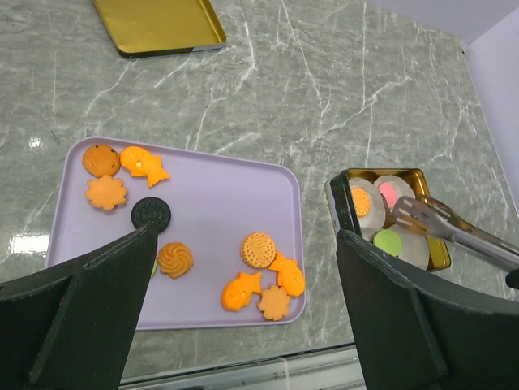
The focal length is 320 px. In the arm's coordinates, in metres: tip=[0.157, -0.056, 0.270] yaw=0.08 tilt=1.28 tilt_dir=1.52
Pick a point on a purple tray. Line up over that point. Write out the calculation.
Purple tray: at (220, 196)
Spot straight below the gripper: (163, 284)
Offset right in the image ≈ 0.060 m
Offset up in the image ≈ 0.121 m
Image right, in the arm's axes = (cos(yaw), sin(yaw)) = (cos(0.08), sin(0.08)) = (0.997, 0.080)
Image up, in the arm's axes = (-sin(yaw), cos(yaw)) = (-0.080, 0.997)
Move = offset right × image right + offset up × image up = 0.060 × (0.997, 0.080) + 0.121 × (-0.080, 0.997) = (0.050, 0.125) m
New position = tip + move = (0.157, -0.056) + (0.050, 0.125) = (0.207, 0.069) m
Distance to move = √(0.050² + 0.125²) = 0.135 m
Lined up to begin with (within 0.02 m)? 0.135 ≥ 0.02, so no
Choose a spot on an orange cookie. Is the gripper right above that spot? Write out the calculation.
Orange cookie: at (361, 201)
Spot straight below the gripper: (163, 284)
Offset right in the image ≈ 0.289 m
Offset up in the image ≈ 0.146 m
Image right, in the arm's axes = (cos(yaw), sin(yaw)) = (cos(0.08), sin(0.08)) = (0.997, 0.080)
Image up, in the arm's axes = (-sin(yaw), cos(yaw)) = (-0.080, 0.997)
Move = offset right × image right + offset up × image up = 0.289 × (0.997, 0.080) + 0.146 × (-0.080, 0.997) = (0.276, 0.169) m
New position = tip + move = (0.157, -0.056) + (0.276, 0.169) = (0.433, 0.113) m
Distance to move = √(0.276² + 0.169²) = 0.324 m
Lined up (within 0.02 m)? 0.324 ≥ 0.02, so no
